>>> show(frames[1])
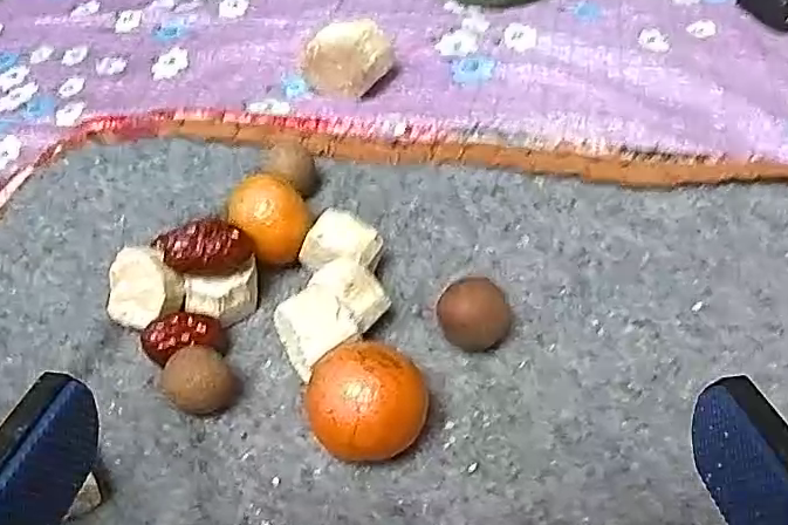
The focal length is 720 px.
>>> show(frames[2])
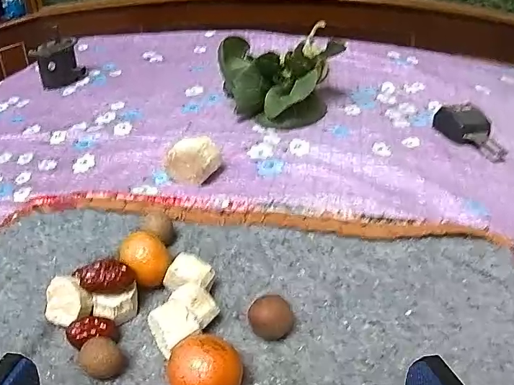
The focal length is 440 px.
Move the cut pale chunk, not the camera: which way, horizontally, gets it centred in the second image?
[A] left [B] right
B

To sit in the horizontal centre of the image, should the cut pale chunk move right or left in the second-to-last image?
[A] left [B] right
B

